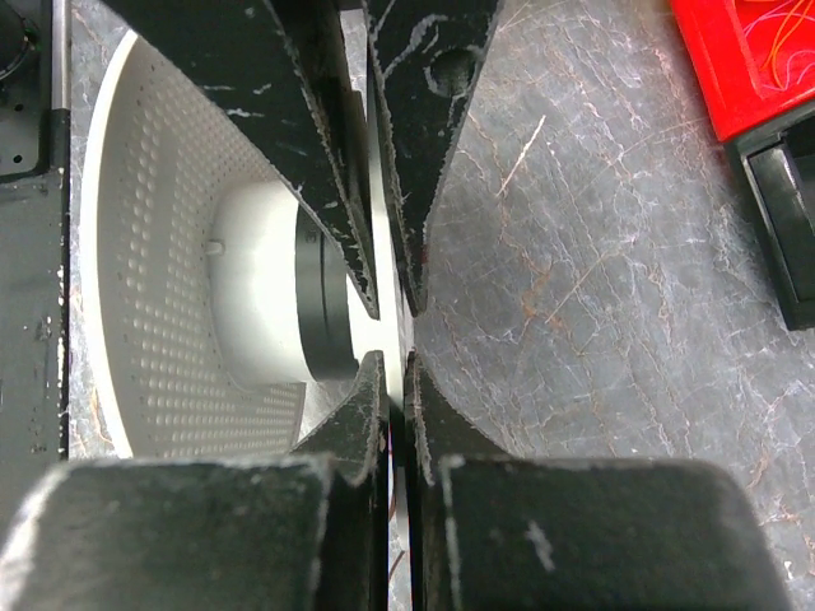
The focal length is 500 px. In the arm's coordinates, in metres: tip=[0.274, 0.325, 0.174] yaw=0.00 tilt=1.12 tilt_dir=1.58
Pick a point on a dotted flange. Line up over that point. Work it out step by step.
Dotted flange: at (166, 255)
Going straight down, the gripper lands at: (405, 398)
Gap right in the picture: about -0.065 m
Gap up in the picture: about 0.030 m
Picture right, in the arm's axes = (cos(yaw), sin(yaw)) = (cos(0.00), sin(0.00)) = (1.000, 0.000)
Picture up, in the arm's axes = (-sin(yaw), cos(yaw)) = (0.000, 1.000)
Move = gap right * picture right + gap up * picture up = -0.065 * (1.000, 0.000) + 0.030 * (0.000, 1.000) = (-0.065, 0.030) m
Goal = tip + move = (0.274, 0.325) + (-0.065, 0.030) = (0.209, 0.355) m
Length of the move = sqrt((-0.065)^2 + 0.030^2) = 0.072 m
Lined up already (within 0.02 m)? 0.072 >= 0.02, so no
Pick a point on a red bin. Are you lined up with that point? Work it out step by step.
Red bin: at (751, 65)
Going straight down, the gripper lands at: (405, 398)
Gap right in the picture: about 0.208 m
Gap up in the picture: about 0.187 m
Picture right, in the arm's axes = (cos(yaw), sin(yaw)) = (cos(0.00), sin(0.00)) = (1.000, 0.000)
Picture up, in the arm's axes = (-sin(yaw), cos(yaw)) = (0.000, 1.000)
Move = gap right * picture right + gap up * picture up = 0.208 * (1.000, 0.000) + 0.187 * (0.000, 1.000) = (0.208, 0.187) m
Goal = tip + move = (0.274, 0.325) + (0.208, 0.187) = (0.482, 0.512) m
Length of the move = sqrt(0.208^2 + 0.187^2) = 0.280 m
Lined up (within 0.02 m)? 0.280 >= 0.02, so no
